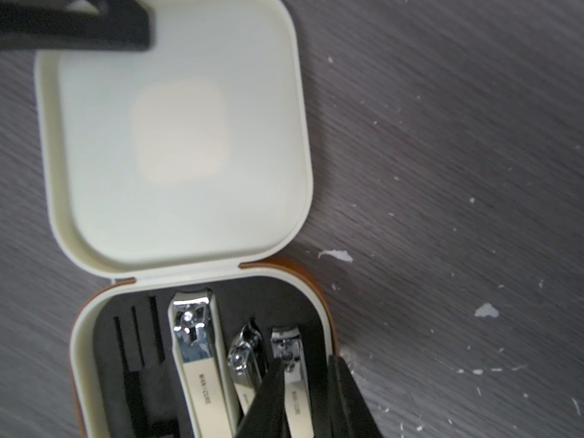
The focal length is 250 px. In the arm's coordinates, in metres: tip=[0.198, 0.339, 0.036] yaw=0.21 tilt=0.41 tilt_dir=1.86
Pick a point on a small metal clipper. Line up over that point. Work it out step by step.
Small metal clipper: at (191, 314)
Spot straight below the gripper: (319, 355)
Error right in the image ≈ -0.051 m
Error up in the image ≈ 0.017 m
Image right, in the arm's axes = (cos(yaw), sin(yaw)) = (cos(0.21), sin(0.21)) = (0.978, 0.208)
Image up, in the arm's axes = (-sin(yaw), cos(yaw)) = (-0.208, 0.978)
Move = error right × image right + error up × image up = -0.051 × (0.978, 0.208) + 0.017 × (-0.208, 0.978) = (-0.053, 0.006) m
Goal = tip + move = (0.198, 0.339) + (-0.053, 0.006) = (0.145, 0.345) m
Length of the move = √((-0.053)² + 0.006²) = 0.053 m
Lined up before the move (within 0.02 m)? 0.053 ≥ 0.02, so no
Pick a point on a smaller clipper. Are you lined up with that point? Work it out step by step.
Smaller clipper: at (286, 342)
Spot straight below the gripper: (319, 355)
Error right in the image ≈ -0.013 m
Error up in the image ≈ 0.006 m
Image right, in the arm's axes = (cos(yaw), sin(yaw)) = (cos(0.21), sin(0.21)) = (0.978, 0.208)
Image up, in the arm's axes = (-sin(yaw), cos(yaw)) = (-0.208, 0.978)
Move = error right × image right + error up × image up = -0.013 × (0.978, 0.208) + 0.006 × (-0.208, 0.978) = (-0.014, 0.003) m
Goal = tip + move = (0.198, 0.339) + (-0.014, 0.003) = (0.184, 0.342) m
Length of the move = √((-0.014)² + 0.003²) = 0.014 m
Lined up (within 0.02 m)? 0.014 < 0.02, so yes
